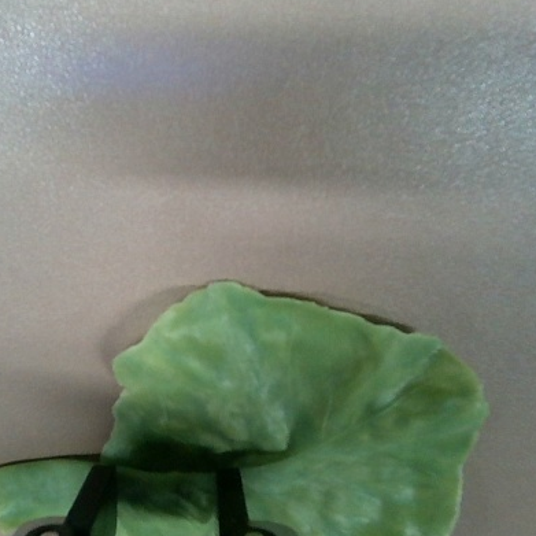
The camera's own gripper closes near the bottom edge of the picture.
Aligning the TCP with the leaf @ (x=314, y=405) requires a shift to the right.
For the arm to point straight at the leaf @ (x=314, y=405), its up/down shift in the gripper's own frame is 3.9 centimetres up.
